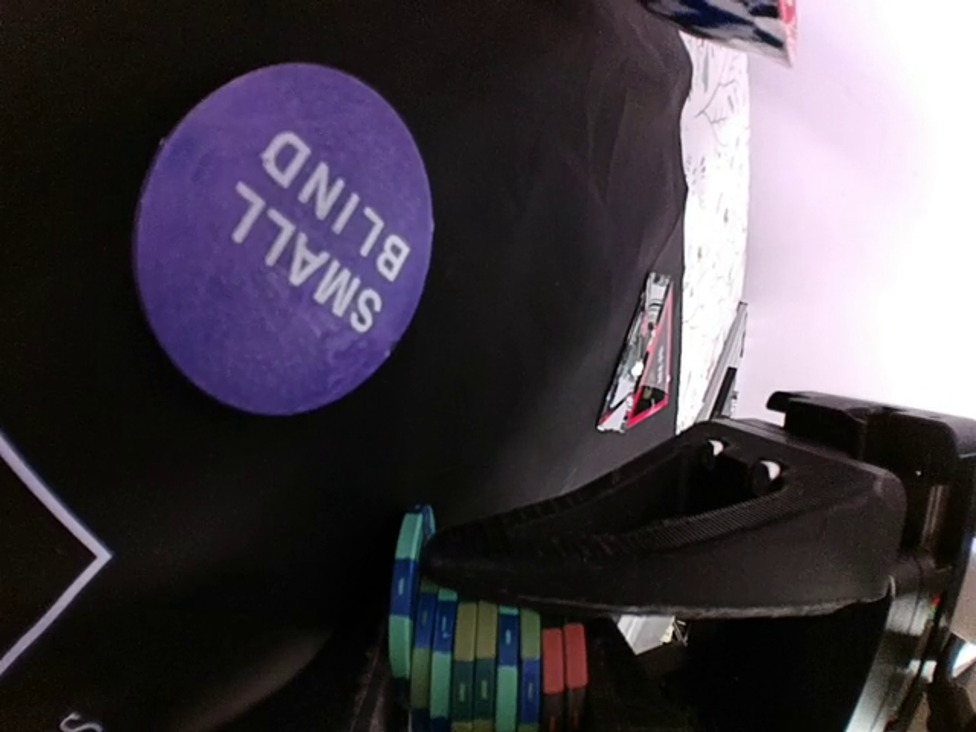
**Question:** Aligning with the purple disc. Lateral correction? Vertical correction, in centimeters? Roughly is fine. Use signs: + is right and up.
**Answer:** -3, 8

